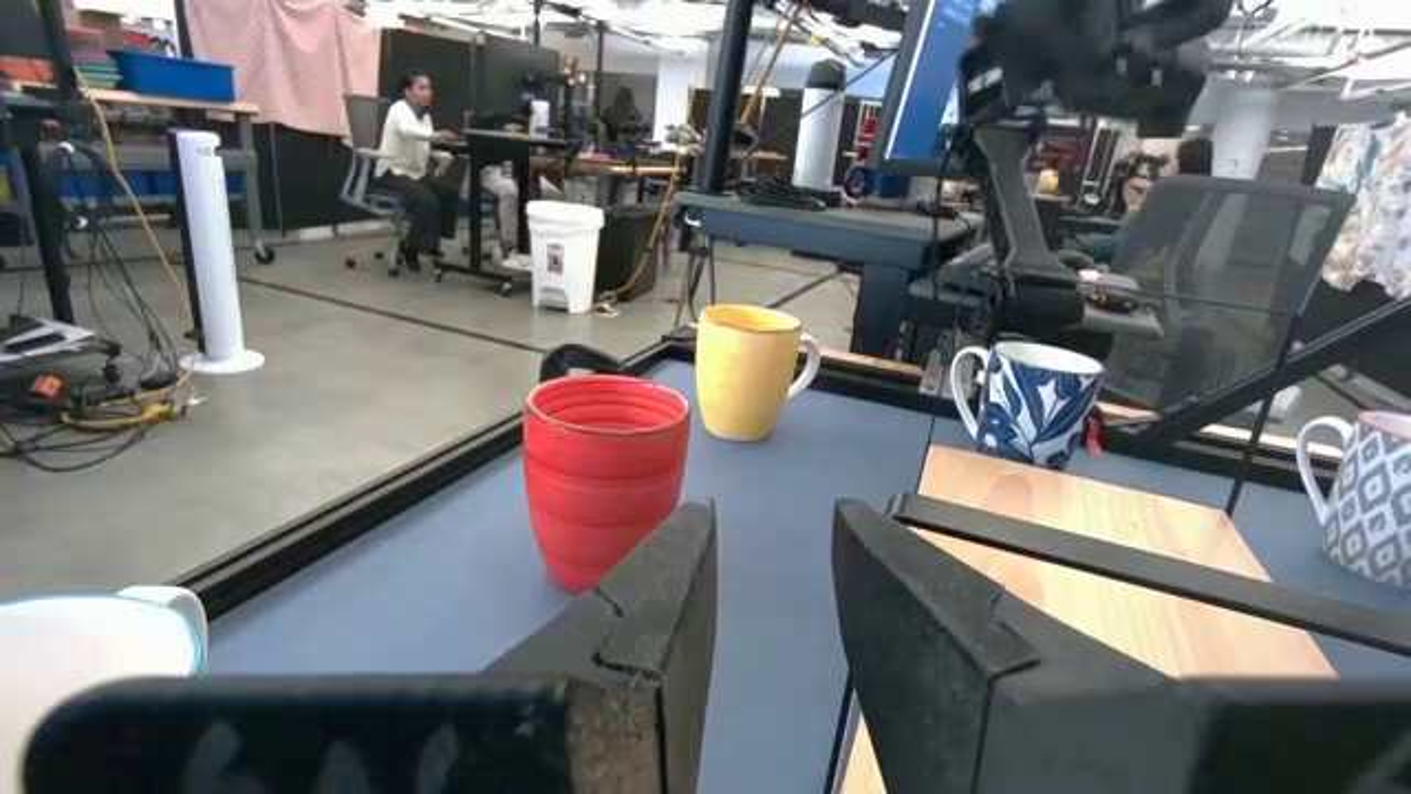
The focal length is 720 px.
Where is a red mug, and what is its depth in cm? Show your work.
Position in the image: (596, 495)
Endpoints: (525, 484), (682, 484)
Size in the image = 682 - 525 = 157 px
Physical size ≈ 8.3 cm
Distance from the camera = focal length × physical size / size in the image = 720 × 8.3 / 157 = 38.1 cm
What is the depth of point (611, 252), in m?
3.853
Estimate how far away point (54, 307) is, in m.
2.616
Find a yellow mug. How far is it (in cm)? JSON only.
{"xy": [752, 338], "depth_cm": 57.7}
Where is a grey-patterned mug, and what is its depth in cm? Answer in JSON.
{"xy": [1363, 510], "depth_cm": 50.4}
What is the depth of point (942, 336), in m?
1.079
